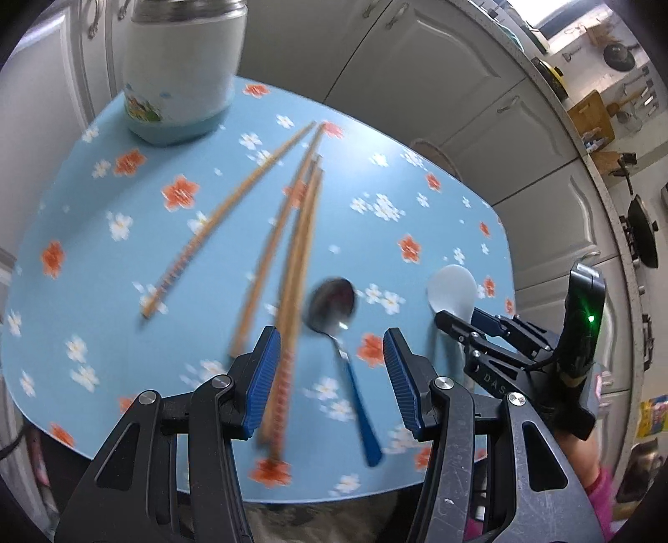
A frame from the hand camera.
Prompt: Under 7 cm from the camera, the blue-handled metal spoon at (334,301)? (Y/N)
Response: N

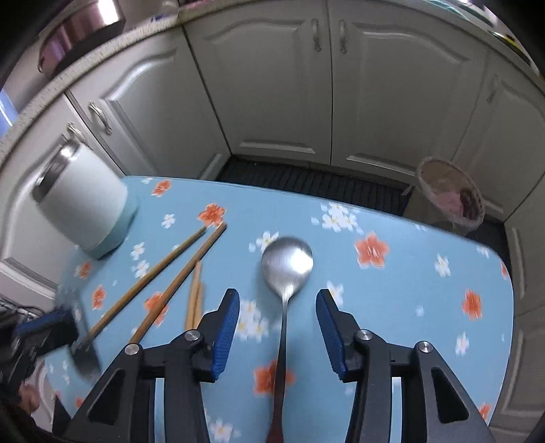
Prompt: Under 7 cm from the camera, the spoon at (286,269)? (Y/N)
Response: N

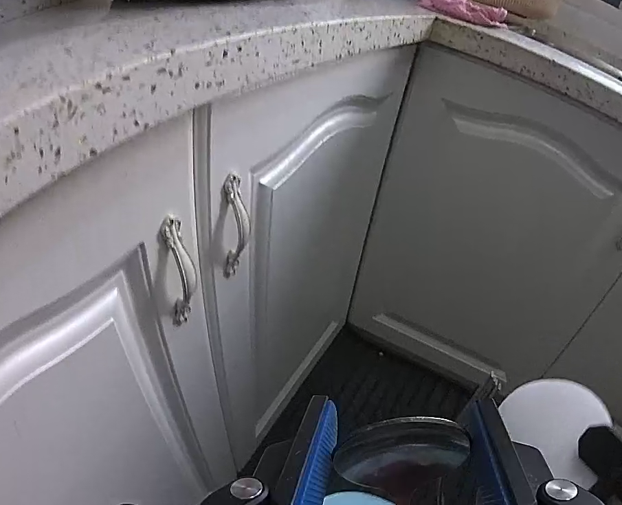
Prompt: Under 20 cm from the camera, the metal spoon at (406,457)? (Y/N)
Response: Y

